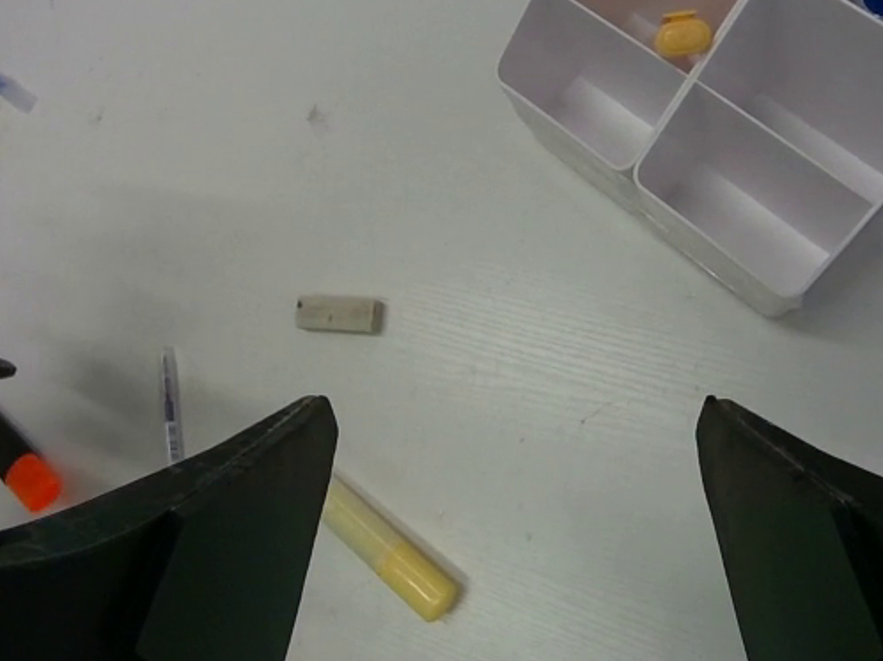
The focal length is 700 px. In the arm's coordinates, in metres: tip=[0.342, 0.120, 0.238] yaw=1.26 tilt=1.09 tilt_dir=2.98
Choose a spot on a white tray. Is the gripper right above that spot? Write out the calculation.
White tray: pixel (713, 254)
Where the gripper would land: (638, 443)
Error right in the image ≈ 0.045 m
Error up in the image ≈ 0.084 m
Image right, in the arm's axes = (cos(yaw), sin(yaw)) = (cos(1.26), sin(1.26)) = (0.306, 0.952)
Image up, in the arm's axes = (-sin(yaw), cos(yaw)) = (-0.952, 0.306)
Move = error right · image right + error up · image up = 0.045 · (0.306, 0.952) + 0.084 · (-0.952, 0.306) = (-0.066, 0.069) m
Goal = tip + move = (0.342, 0.120) + (-0.066, 0.069) = (0.276, 0.189) m
Distance to move = √((-0.066)² + 0.069²) = 0.095 m
Lined up (within 0.02 m)? 0.095 ≥ 0.02, so no
